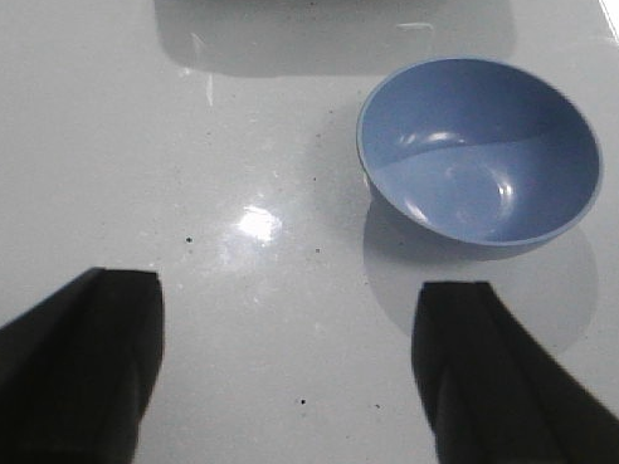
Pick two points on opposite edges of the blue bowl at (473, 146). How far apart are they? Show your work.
Actual span: about 13.3 cm
Edge pixels: (359, 152), (599, 152)
Span in the image = 599 - 359 = 240 px
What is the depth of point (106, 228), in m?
0.380
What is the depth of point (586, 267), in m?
0.366
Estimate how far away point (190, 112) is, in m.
0.435
